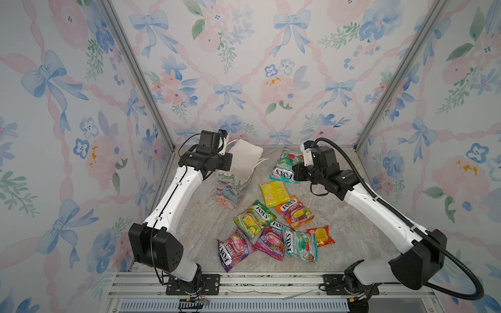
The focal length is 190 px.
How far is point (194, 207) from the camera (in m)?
0.966
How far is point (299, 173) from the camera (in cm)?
69.8
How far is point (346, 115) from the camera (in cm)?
110.1
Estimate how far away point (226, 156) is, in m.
0.718
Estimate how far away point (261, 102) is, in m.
1.039
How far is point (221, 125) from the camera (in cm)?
115.1
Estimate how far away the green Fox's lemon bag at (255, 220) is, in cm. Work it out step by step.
Endpoints: (246, 211), (264, 228)
Actual span ≈ 11.0 cm
Span in pixels = sqrt((264 - 246)^2 + (228 - 211)^2) = 25 px
Depth = focal length * actual span / span in pixels = 190 * 11.0 / 25 = 83.6 cm
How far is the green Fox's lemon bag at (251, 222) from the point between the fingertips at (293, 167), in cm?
31.5
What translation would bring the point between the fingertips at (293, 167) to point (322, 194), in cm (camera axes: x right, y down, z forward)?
7.5, 9.3, -13.3
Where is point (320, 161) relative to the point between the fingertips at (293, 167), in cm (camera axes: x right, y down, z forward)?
4.4, -2.0, -20.3
